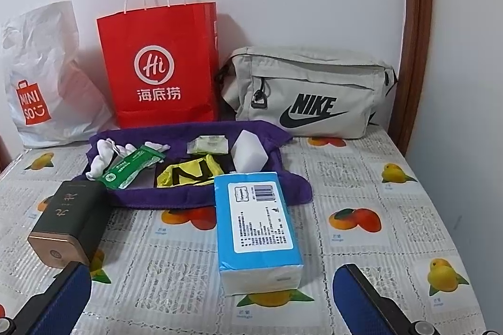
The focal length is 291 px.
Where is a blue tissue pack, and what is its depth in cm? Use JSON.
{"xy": [256, 228], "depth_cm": 31.8}
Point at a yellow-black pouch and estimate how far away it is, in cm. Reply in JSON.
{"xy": [188, 173], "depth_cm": 47.1}
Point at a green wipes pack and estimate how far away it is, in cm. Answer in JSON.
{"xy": [130, 167], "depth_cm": 47.4}
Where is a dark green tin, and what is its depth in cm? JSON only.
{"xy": [70, 222], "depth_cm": 33.4}
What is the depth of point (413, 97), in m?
0.596
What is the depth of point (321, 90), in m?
0.526
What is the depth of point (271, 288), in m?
0.307
